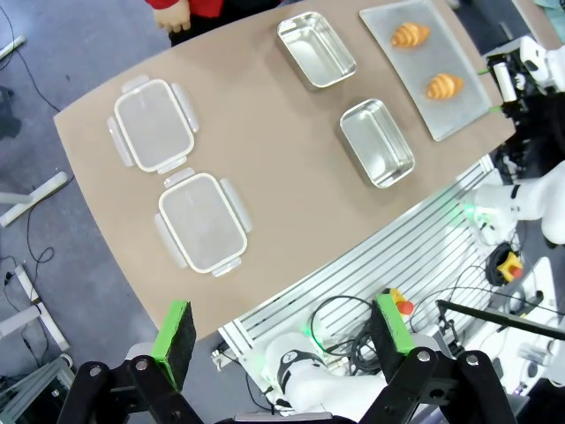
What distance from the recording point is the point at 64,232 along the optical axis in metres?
1.291

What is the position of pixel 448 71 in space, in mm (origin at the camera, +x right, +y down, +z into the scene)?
(488, -427, 783)

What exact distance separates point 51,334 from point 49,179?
0.765 metres

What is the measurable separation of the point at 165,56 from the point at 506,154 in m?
2.108

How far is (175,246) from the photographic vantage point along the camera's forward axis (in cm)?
63.1

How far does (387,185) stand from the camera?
2.174ft

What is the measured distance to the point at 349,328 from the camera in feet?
2.797

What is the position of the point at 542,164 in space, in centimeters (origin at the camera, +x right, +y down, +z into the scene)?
(201.4, -40.3, 186.8)

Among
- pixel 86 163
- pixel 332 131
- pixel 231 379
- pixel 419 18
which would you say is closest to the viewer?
pixel 86 163

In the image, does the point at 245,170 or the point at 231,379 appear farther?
the point at 231,379

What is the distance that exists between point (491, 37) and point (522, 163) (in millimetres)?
1127

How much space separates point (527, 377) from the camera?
0.992 metres

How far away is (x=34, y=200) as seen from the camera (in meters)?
1.192

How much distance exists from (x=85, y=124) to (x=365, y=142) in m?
0.641

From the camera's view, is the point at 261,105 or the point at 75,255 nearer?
the point at 261,105

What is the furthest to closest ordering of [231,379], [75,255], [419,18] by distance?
[231,379] > [75,255] > [419,18]

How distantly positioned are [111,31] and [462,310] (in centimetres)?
197.7

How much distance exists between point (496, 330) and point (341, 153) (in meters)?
0.884

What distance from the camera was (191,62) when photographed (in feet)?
2.089

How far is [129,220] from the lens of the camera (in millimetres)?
612

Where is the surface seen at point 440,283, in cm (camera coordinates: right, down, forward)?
(50.6, 21.2, 92.7)

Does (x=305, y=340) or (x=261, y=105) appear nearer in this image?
(x=261, y=105)

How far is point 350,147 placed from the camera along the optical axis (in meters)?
0.703
